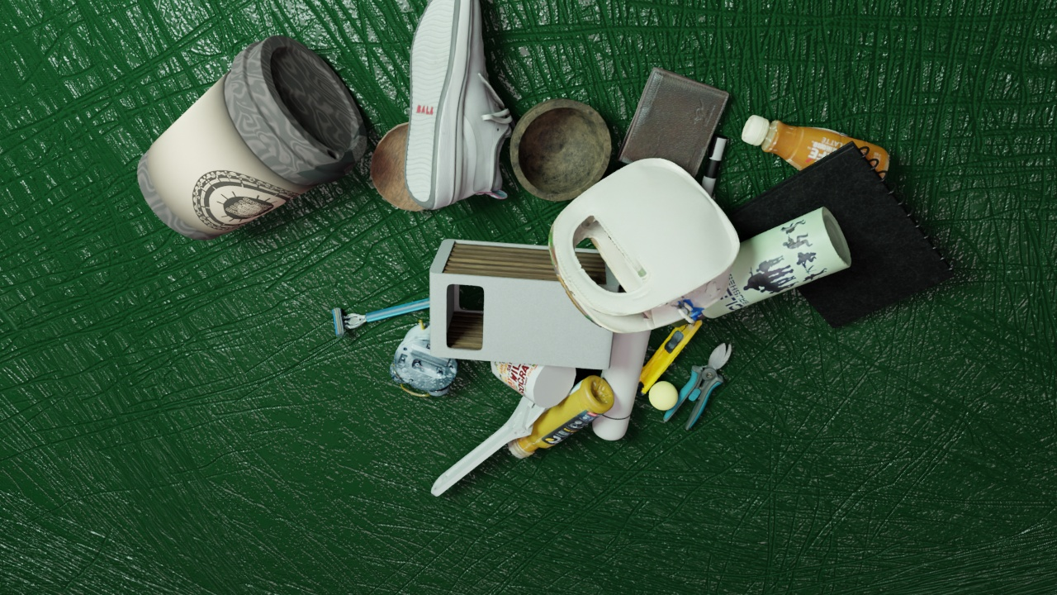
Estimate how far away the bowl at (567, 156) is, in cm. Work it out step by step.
Edges: (509, 149), (612, 149)
Real size ≈ 12.4 cm
Size in pixels = 612 - 509 = 103 px
Focal length ≈ 760 px
Depth = focal length × real size / size in pixels = 760 × 12.4 / 103 = 91.5 cm
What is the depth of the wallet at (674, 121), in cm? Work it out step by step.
Edges: (660, 68), (626, 163)
Real size ≈ 12.2 cm
Size in pixels = √((660 - 626)² + (163 - 68)²) = 101 px
Depth = focal length × real size / size in pixels = 760 × 12.2 / 101 = 91.8 cm
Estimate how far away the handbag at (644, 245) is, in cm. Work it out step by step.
Edges: (572, 300), (716, 201)
Real size ≈ 20.4 cm
Size in pixels = √((716 - 572)² + (300 - 201)²) = 175 px
Depth = focal length × real size / size in pixels = 760 × 20.4 / 175 = 88.6 cm
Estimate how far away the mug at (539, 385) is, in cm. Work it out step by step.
Edges: (491, 368), (575, 376)
Real size ≈ 11.5 cm
Size in pixels = √((575 - 491)² + (376 - 368)²) = 84 px
Depth = focal length × real size / size in pixels = 760 × 11.5 / 84 = 104.0 cm
